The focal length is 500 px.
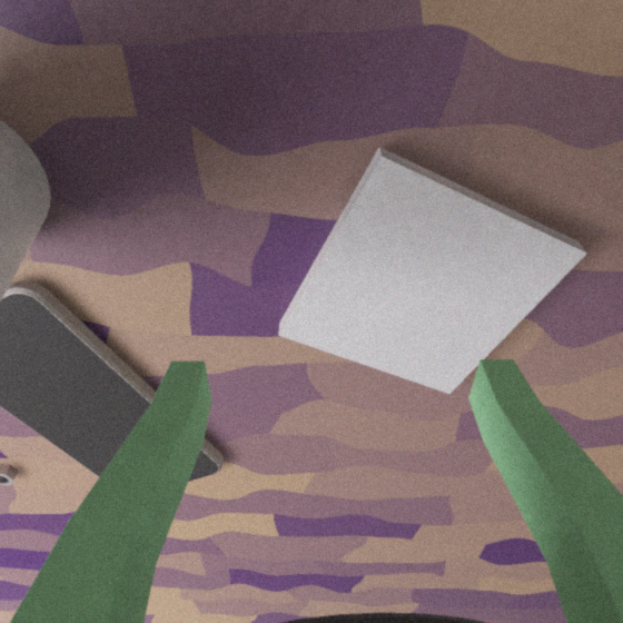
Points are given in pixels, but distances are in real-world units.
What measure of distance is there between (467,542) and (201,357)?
0.831ft

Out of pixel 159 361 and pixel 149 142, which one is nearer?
pixel 149 142

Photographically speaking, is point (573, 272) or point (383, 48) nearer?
point (383, 48)

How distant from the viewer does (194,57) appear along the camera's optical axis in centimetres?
16.0

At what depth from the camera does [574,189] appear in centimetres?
18.8

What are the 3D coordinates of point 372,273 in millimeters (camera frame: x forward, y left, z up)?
(203, -24, 15)

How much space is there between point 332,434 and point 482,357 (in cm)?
9.9

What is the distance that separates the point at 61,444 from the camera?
0.281 meters

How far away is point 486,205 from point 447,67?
1.96 inches

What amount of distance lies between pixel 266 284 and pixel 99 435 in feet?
0.452

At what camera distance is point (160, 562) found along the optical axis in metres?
0.394

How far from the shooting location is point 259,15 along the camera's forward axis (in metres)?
0.152

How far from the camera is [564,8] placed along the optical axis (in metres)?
0.150

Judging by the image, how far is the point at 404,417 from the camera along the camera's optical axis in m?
0.276

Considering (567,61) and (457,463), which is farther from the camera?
(457,463)

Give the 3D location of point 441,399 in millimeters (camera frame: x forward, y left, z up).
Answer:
(266, -69, -47)

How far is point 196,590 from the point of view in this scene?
1.403ft
